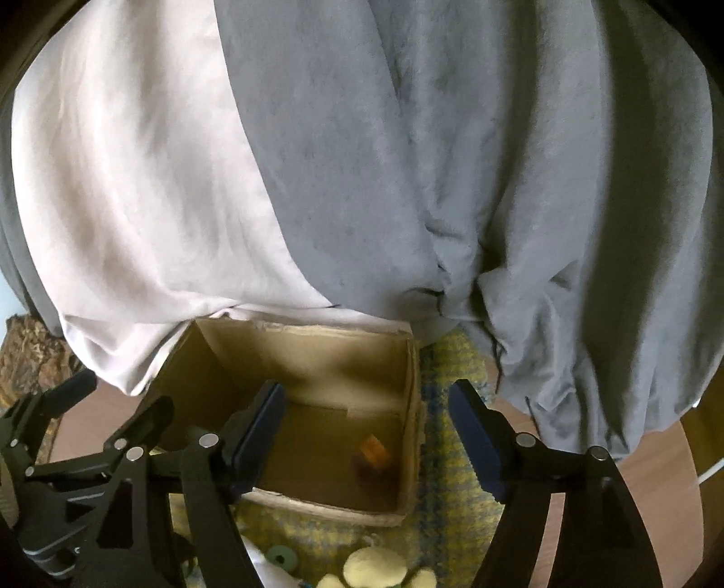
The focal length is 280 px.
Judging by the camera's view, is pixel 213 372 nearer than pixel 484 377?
Yes

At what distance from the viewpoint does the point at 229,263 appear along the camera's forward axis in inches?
11.90

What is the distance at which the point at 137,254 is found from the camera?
0.918 feet

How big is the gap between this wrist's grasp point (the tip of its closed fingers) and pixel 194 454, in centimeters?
8.4

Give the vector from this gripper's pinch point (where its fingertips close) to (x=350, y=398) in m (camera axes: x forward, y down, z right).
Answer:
(0.180, 0.065, -0.018)

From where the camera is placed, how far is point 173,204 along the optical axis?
225 mm

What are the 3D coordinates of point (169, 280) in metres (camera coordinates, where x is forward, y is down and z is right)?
(0.307, -0.040, -0.263)

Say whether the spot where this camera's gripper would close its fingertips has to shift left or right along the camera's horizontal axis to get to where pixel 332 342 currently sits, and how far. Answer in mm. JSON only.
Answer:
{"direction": "left", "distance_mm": 31}

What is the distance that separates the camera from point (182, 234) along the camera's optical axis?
24.7 centimetres

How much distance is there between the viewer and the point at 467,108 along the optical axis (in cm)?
21.4

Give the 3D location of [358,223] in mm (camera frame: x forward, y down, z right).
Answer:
(245, -79, -6)

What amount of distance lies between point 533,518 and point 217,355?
1.095 ft

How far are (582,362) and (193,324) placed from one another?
478mm

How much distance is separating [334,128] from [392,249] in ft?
0.399

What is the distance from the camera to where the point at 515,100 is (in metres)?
0.201

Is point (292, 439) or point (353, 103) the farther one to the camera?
point (292, 439)

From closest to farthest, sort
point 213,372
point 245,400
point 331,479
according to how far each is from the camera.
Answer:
point 331,479, point 213,372, point 245,400

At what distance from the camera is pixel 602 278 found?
0.834 feet

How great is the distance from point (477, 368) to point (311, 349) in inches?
9.74

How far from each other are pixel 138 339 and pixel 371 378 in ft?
1.201

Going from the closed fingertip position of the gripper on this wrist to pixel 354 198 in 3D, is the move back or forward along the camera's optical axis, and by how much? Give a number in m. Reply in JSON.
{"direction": "forward", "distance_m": 0.097}

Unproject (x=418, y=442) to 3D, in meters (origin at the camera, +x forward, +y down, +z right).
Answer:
(0.161, 0.084, 0.034)

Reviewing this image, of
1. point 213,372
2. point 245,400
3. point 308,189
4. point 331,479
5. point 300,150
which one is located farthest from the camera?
point 245,400

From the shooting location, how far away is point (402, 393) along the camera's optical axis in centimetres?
28.8

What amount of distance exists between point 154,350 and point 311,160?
37.9 centimetres

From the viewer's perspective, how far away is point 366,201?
0.224 meters

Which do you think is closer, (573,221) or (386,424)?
(573,221)
